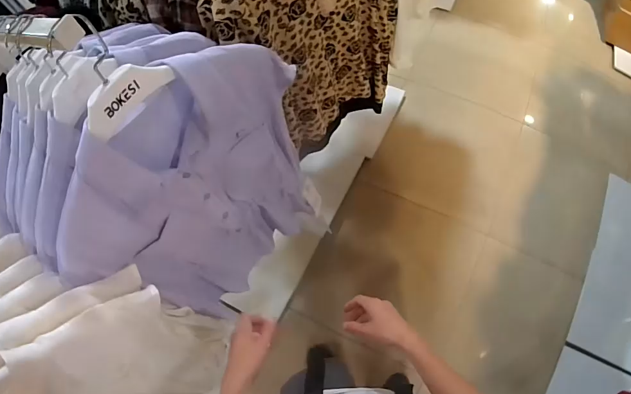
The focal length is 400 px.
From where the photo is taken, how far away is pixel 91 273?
1.501 feet

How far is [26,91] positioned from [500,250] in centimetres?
165.8

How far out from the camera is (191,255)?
63.9 centimetres

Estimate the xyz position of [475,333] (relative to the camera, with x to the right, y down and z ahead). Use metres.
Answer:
(0.624, 0.516, 1.373)

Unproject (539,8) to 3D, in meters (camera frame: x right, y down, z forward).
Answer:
(1.613, -1.392, 2.291)

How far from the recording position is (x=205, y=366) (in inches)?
28.72

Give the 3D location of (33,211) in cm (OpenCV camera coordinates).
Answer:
(-36.6, 1.1, 41.9)

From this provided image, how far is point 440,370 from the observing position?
48.0cm

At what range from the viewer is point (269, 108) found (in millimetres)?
617

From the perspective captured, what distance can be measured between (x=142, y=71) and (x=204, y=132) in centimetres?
13.2

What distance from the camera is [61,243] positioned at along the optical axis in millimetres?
400

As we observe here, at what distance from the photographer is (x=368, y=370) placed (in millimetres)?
1413

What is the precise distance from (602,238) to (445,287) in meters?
0.810

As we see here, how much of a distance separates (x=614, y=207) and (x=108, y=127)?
6.275 feet

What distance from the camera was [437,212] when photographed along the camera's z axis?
165.5cm

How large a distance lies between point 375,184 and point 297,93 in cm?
94.5

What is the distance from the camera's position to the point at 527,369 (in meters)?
1.271
